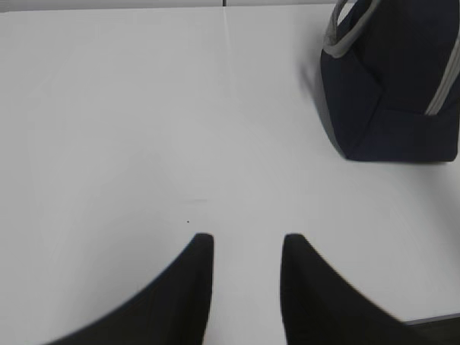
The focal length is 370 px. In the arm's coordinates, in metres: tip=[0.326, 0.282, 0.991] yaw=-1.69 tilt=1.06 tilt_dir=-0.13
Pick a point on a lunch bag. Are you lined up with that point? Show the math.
Lunch bag: pixel (395, 84)
Spot straight below the gripper: below the picture
Error right in the picture ≈ 0.159 m
Error up in the picture ≈ 0.273 m
Picture right, in the arm's axes = (cos(yaw), sin(yaw)) = (cos(-1.69), sin(-1.69)) = (-0.119, -0.993)
Picture up, in the arm's axes = (-sin(yaw), cos(yaw)) = (0.993, -0.119)
Move = error right · picture right + error up · picture up = 0.159 · (-0.119, -0.993) + 0.273 · (0.993, -0.119) = (0.252, -0.190) m
Goal = tip + move = (0.326, 0.282) + (0.252, -0.190) = (0.578, 0.092) m
Distance to move = √(0.252² + (-0.190)²) = 0.316 m
Lined up (within 0.02 m)? 0.316 ≥ 0.02, so no
